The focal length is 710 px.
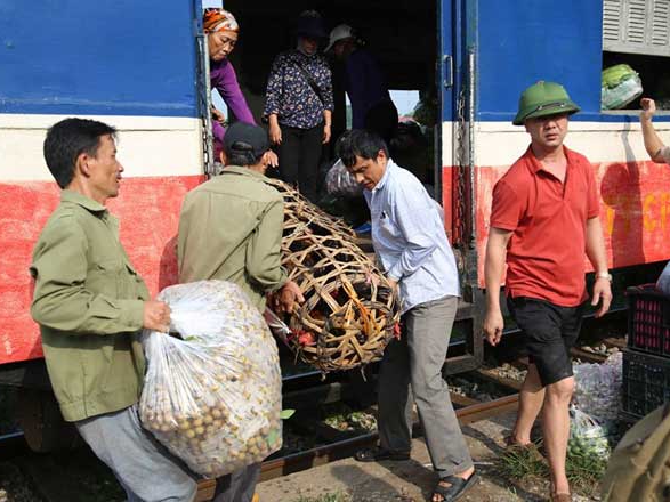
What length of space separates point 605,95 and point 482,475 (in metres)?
3.25

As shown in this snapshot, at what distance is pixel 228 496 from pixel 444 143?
2.62 m

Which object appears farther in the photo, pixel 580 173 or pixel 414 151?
pixel 414 151

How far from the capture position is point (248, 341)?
2.39 m

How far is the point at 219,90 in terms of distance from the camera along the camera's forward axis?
4.61 m

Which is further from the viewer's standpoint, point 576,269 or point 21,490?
point 21,490

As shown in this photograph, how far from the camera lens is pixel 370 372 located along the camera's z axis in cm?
518

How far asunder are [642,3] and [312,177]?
111 inches

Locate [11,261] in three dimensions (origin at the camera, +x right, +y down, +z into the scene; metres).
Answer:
(-1.41, 0.05, 3.15)

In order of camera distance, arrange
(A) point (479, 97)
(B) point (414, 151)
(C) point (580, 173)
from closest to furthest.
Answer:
(C) point (580, 173), (A) point (479, 97), (B) point (414, 151)

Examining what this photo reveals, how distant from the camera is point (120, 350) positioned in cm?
232

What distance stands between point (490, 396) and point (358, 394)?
3.27 ft

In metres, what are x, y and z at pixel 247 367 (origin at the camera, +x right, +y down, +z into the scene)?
(-0.29, 0.38, 2.34)

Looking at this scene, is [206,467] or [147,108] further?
[147,108]

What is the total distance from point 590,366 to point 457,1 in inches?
97.5

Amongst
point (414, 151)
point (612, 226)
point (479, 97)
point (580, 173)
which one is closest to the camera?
point (580, 173)

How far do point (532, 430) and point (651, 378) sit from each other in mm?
743

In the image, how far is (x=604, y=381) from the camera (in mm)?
4366

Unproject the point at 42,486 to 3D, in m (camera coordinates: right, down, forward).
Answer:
(-1.52, 1.22, 3.74)

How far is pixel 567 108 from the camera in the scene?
118 inches

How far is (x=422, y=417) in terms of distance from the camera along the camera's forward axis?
3.42m

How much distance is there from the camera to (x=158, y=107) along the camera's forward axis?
3470 mm

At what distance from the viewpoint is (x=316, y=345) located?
328 centimetres
